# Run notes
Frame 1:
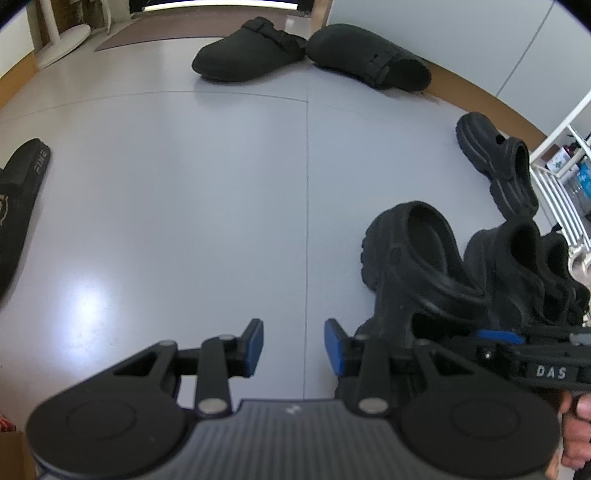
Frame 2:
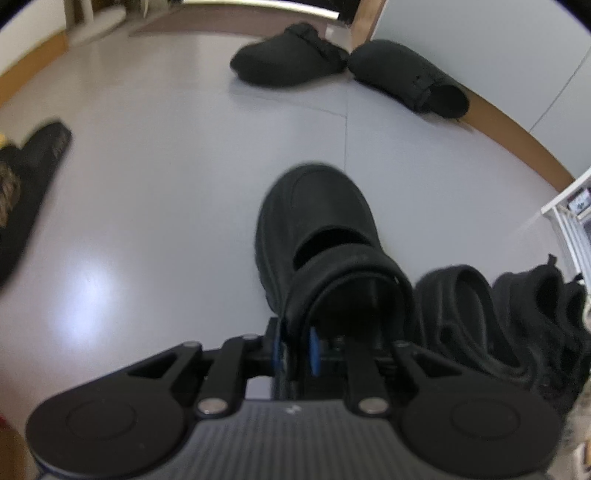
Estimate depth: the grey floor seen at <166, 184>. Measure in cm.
approx. 27.4 cm
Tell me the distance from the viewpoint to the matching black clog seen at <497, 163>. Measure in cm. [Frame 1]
approx. 37.3 cm
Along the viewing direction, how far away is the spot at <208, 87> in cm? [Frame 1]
approx. 38.3 cm
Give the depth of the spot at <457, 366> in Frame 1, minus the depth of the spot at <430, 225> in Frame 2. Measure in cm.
-25.5 cm
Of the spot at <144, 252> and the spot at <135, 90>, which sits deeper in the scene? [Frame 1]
the spot at <135, 90>
